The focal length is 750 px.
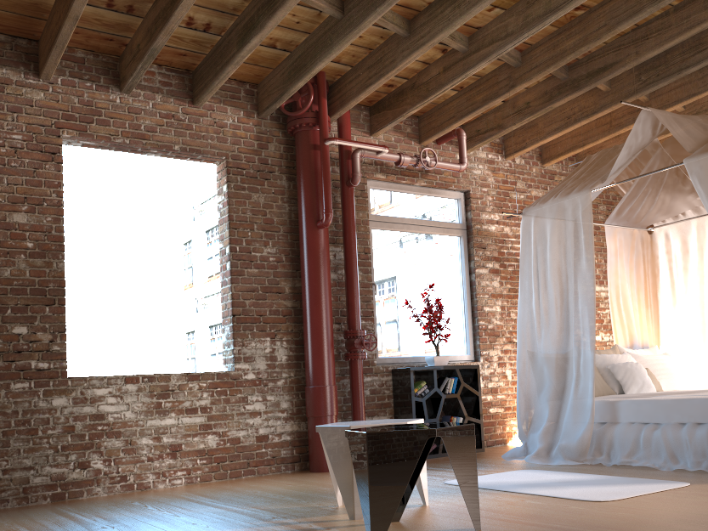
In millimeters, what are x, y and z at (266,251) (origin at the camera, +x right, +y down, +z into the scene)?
(-751, -112, 6538)

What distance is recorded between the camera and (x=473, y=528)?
133 inches

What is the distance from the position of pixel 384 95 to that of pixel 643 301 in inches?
126

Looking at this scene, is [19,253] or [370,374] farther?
[370,374]

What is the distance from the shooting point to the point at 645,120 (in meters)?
5.73

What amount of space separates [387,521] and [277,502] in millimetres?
1608

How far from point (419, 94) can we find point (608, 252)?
2.31 meters

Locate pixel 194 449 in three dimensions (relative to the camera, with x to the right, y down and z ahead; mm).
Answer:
(-1258, 1461, 5904)

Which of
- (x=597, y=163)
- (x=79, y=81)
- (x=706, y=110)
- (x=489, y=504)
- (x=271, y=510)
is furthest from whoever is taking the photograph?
(x=706, y=110)

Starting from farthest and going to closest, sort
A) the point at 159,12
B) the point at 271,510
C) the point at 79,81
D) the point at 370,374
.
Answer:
the point at 370,374
the point at 79,81
the point at 159,12
the point at 271,510

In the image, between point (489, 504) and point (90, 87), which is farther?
point (90, 87)

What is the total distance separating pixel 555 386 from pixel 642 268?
206 cm

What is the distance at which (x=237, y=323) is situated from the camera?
20.6 ft

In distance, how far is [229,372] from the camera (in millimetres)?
6170

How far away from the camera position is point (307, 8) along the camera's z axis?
5612 mm

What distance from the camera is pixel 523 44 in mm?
6356

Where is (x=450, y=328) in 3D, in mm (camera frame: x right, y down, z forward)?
(995, 643, 7607)

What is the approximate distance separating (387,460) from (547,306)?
3.23 meters

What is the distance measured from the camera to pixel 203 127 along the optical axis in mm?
6426

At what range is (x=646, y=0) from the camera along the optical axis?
5.43 meters

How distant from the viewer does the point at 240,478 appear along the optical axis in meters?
6.06

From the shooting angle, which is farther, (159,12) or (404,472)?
(159,12)

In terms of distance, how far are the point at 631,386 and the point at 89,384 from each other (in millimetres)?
4321
